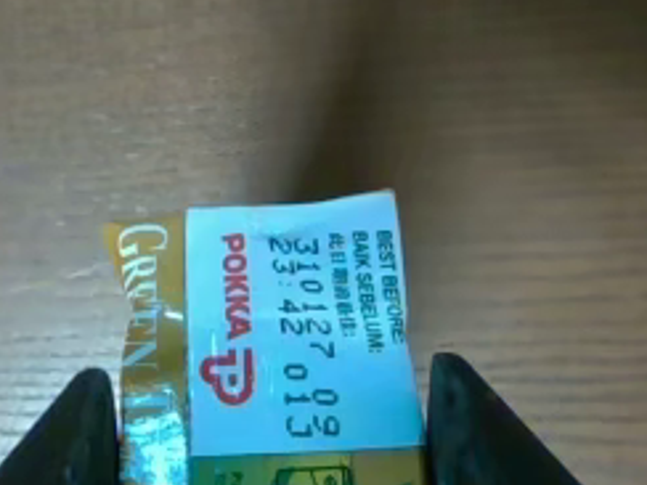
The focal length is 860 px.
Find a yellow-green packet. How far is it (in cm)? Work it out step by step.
Location: (271, 409)
Opposite edges: (123, 411), (414, 398)
Apparent size = sqrt((414 - 123)**2 + (411 - 398)**2) = 291 px
True size ~ 2.9 cm
Depth = focal length * true size / apparent size = 860 * 2.9 / 291 = 8.6 cm
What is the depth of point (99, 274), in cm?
23.1
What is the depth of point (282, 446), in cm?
8.4
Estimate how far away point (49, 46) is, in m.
0.234
